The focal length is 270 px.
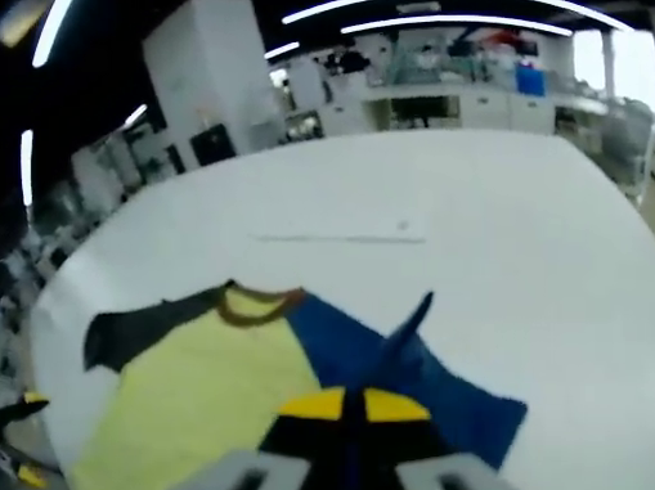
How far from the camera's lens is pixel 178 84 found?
222.4cm

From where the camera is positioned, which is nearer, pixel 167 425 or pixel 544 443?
pixel 544 443

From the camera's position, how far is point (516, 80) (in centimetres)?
164.3

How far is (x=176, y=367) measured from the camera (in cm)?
27.4

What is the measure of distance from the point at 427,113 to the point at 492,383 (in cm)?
320.4

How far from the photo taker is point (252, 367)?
25.2cm

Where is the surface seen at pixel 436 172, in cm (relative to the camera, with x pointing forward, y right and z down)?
(51.7, 22.4, -15.4)

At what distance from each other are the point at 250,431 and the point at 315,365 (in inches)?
3.57

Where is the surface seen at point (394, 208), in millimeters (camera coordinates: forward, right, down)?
(438, 111, -61)

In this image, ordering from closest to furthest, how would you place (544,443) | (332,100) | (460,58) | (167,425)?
(544,443)
(167,425)
(332,100)
(460,58)

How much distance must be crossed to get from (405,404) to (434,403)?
0.122m

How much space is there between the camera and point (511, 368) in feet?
0.588

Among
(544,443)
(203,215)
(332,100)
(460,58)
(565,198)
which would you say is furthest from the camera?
(460,58)

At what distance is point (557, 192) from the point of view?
0.362 meters

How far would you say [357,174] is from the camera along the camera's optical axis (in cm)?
60.1

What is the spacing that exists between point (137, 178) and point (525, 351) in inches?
259.64

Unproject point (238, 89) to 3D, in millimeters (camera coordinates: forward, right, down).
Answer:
(2420, -962, -1661)

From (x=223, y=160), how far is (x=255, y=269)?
2452 mm

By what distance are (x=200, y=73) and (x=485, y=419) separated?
3.067m

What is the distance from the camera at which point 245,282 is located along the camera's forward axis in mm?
383

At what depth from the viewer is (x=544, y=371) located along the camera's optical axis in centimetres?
16.2

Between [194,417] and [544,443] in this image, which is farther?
[194,417]

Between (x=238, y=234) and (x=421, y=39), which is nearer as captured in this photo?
(x=238, y=234)
